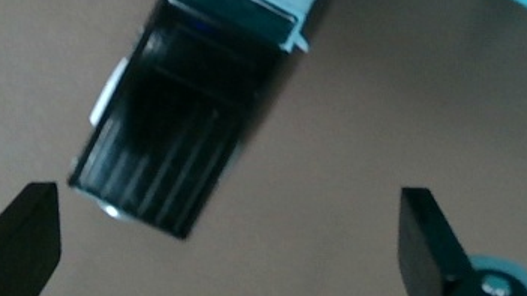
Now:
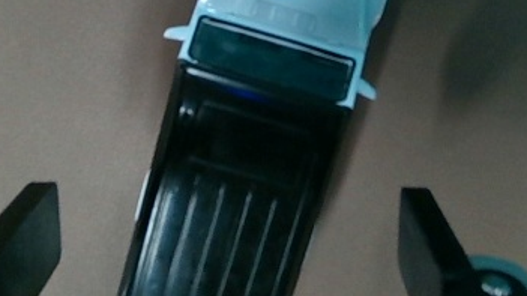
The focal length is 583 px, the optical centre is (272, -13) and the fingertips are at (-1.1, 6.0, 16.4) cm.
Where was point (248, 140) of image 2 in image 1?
[204, 62]
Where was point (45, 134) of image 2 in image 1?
[20, 39]
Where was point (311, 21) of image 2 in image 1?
out of view
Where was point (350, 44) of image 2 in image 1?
[296, 5]
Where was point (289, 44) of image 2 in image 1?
out of view
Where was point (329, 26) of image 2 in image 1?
out of view
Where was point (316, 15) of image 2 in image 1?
out of view
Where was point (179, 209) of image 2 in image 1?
[138, 107]
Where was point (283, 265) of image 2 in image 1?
[211, 164]
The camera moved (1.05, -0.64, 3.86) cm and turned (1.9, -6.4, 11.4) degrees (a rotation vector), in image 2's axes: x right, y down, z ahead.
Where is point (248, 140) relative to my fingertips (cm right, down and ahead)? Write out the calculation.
In image 1: (204, 62)
Lens distortion: small
With the camera's turn undone = (204, 62) rotated by (-1.9, 6.4, -11.4) degrees = (287, 87)
Disparity in y = 87 − 140 = -53 px
Pixels from centre = 87 − (-13) = 100 px
Depth = (focal length × move down − pixels from centre × move ahead) / disparity = (583 × (-0.64) − 100 × 3.86) / (-53) = (-373.12 − 386) / (-53) = -759.12 / (-53) = 14.3 cm
Right of the camera = (x − centre x) × depth / focal length = (248 − 272) × 14.3 / 583 = -0.6 cm
Down from the camera = (y − centre y) × depth / focal length = (140 − (-13)) × 14.3 / 583 = 3.8 cm
Offset = (right, down, depth) − fingertips = (-0.6, 3.8, 14.3) − (-1.1, 6.0, 16.4) = (0.5, -2.2, -2.1) cm
If I closed now, would that point be between the fingertips? no
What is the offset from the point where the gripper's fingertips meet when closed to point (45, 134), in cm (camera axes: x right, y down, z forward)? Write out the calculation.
In image 1: (20, 39)
Lens distortion: small
With the camera's turn undone = (20, 39) rotated by (-1.9, 6.4, -11.4) degrees = (109, 97)
Disparity in x = 109 − 45 = 64 px
Pixels from centre = 109 − 272 = -163 px
Depth = (focal length × move right − pixels from centre × move ahead) / disparity = (583 × 1.05 − (-163) × 3.86) / 64 = (612.15 − (-629.18)) / 64 = 1241.33 / 64 = 19.4 cm
Right of the camera = (x − centre x) × depth / focal length = (45 − 272) × 19.4 / 583 = -7.6 cm
Down from the camera = (y − centre y) × depth / focal length = (134 − (-13)) × 19.4 / 583 = 4.9 cm
Offset = (right, down, depth) − fingertips = (-7.6, 4.9, 19.4) − (-1.1, 6.0, 16.4) = (-6.5, -1.1, 3.0) cm
If I closed now, would that point be between the fingertips? no
